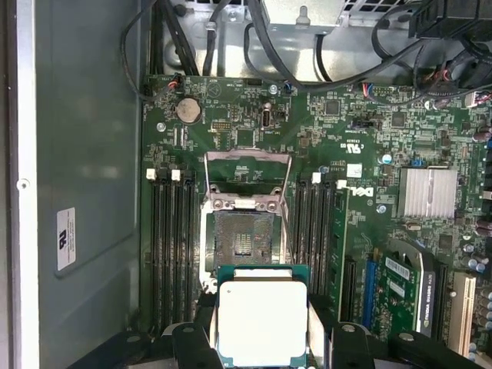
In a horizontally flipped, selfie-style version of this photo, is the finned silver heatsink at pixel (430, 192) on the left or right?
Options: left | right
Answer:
left
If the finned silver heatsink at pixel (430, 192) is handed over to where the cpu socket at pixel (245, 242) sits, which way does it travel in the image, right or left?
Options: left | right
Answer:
left
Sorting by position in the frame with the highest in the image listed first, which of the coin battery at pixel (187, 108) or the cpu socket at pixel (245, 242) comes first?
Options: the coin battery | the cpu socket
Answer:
the coin battery
